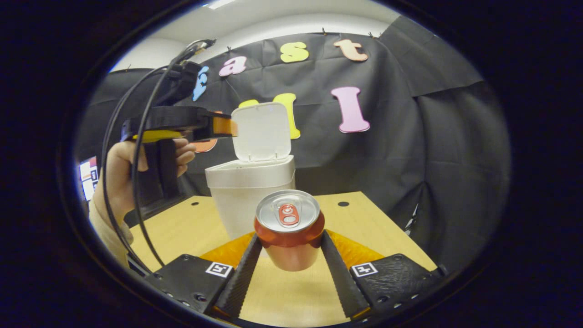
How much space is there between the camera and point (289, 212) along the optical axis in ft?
0.372

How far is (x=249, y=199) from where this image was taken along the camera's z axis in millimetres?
281

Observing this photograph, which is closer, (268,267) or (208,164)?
(268,267)

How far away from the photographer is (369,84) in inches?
23.59

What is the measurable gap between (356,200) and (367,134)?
38.6cm

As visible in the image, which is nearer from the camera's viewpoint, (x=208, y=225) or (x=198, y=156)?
(x=208, y=225)

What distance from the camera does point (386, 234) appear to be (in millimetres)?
346

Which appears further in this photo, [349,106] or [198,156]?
[198,156]

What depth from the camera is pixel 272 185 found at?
27.1 cm

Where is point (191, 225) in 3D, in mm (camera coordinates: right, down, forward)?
(-460, 289, 487)

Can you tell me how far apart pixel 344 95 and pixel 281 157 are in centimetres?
54.9

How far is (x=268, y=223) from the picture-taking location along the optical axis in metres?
0.106

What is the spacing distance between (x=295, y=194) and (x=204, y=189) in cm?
102.0

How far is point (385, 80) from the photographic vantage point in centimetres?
56.5

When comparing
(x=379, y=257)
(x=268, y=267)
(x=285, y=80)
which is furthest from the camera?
(x=285, y=80)

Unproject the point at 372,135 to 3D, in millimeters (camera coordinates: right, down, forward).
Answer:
(417, -198, 665)

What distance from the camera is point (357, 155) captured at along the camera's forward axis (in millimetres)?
709

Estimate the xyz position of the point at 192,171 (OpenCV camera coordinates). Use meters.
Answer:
(-0.736, 0.015, 0.880)

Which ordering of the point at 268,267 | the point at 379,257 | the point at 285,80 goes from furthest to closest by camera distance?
the point at 285,80, the point at 268,267, the point at 379,257

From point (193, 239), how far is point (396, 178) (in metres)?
1.029

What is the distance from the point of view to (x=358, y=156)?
27.93 inches

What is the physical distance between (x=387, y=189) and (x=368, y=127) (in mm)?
411

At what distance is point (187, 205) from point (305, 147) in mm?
844
